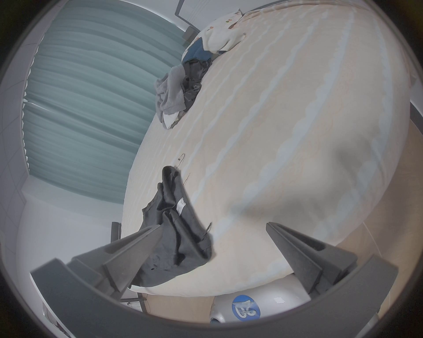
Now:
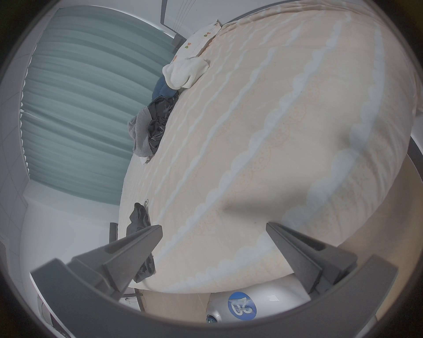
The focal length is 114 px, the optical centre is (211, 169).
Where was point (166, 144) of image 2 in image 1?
[213, 88]
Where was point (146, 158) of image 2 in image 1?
[177, 114]
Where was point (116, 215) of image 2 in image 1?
[119, 214]
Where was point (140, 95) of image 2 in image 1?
[150, 85]
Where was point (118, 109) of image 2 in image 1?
[126, 99]
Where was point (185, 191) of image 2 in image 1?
[282, 90]
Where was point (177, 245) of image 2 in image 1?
[295, 152]
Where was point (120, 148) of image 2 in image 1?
[126, 141]
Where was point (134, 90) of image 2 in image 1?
[144, 79]
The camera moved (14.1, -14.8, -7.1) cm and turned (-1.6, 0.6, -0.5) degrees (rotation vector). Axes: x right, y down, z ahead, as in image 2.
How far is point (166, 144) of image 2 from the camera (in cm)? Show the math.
In image 1: (213, 88)
Lens distortion: too large to triangulate
Estimated depth ≈ 33.2 cm
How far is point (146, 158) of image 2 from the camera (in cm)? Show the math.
In image 1: (177, 114)
Lens distortion: too large to triangulate
Estimated depth ≈ 42.5 cm
